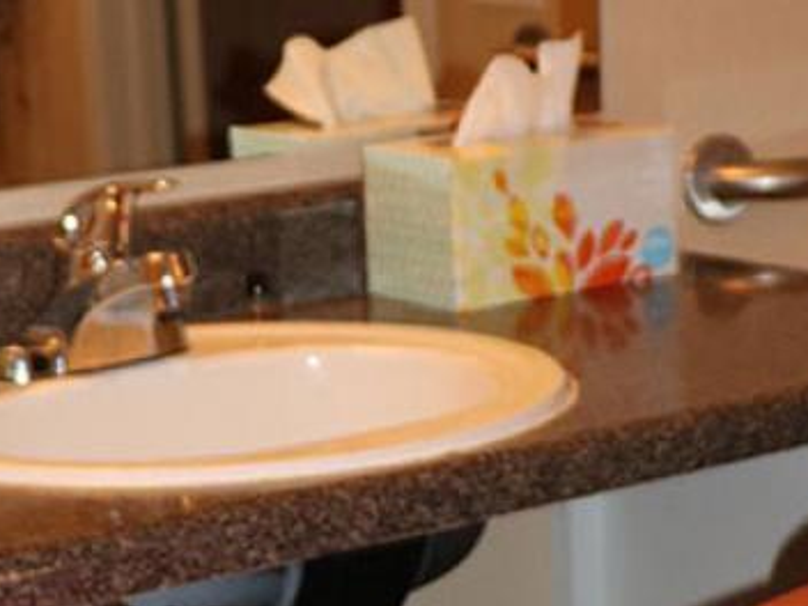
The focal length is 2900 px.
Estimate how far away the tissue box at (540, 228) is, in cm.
246.3
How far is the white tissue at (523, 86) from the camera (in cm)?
246.9
